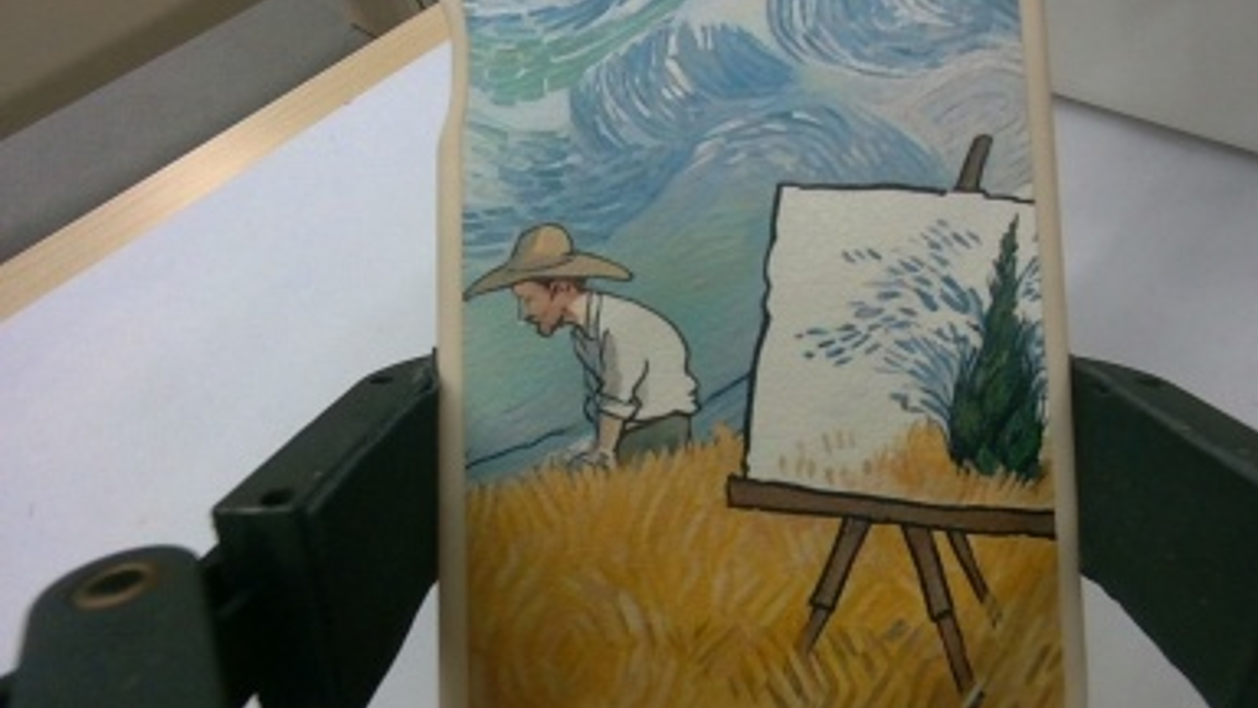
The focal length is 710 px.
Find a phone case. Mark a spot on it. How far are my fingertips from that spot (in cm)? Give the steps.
Where the fingertips would meet: at (755, 388), depth ≈ 11.4 cm
Phone case: at (758, 532), depth ≈ 7.7 cm
Ahead = object depth - fingertip depth = 7.7 - 11.4 = -3.7 cm
Right of the fingertips ≈ -0.3 cm
Down from the fingertips ≈ 1.3 cm
Total distance = sqrt(ahead^2 + right^2 + down^2) = sqrt((-3.7)^2 + (-0.3)^2 + 1.3^2) = 3.9 cm
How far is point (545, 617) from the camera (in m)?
0.075
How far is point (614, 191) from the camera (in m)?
0.080
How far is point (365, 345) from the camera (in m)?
0.258
